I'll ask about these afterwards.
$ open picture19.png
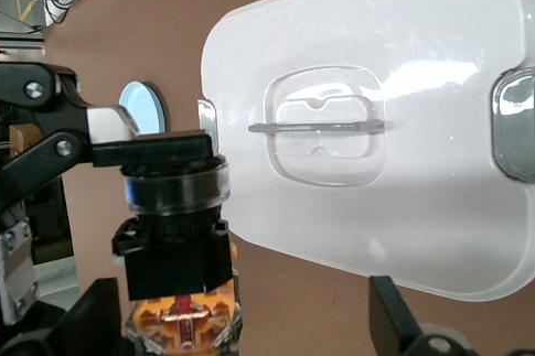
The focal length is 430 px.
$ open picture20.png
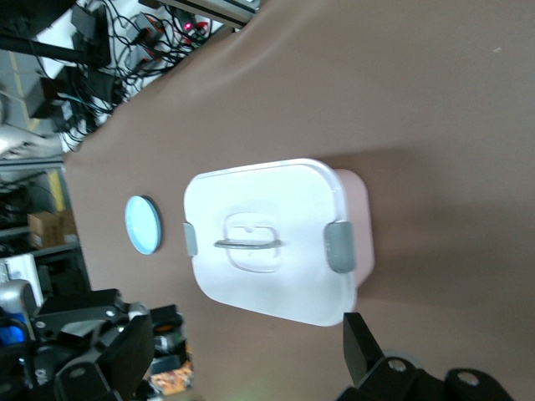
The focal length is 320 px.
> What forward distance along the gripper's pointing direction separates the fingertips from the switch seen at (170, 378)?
Around 4.7in forward.
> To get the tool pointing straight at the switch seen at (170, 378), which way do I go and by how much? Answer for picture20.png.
3.1in left and 4.6in down.
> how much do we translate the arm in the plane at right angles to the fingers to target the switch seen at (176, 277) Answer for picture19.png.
Slide 0.7in left and 0.7in up.
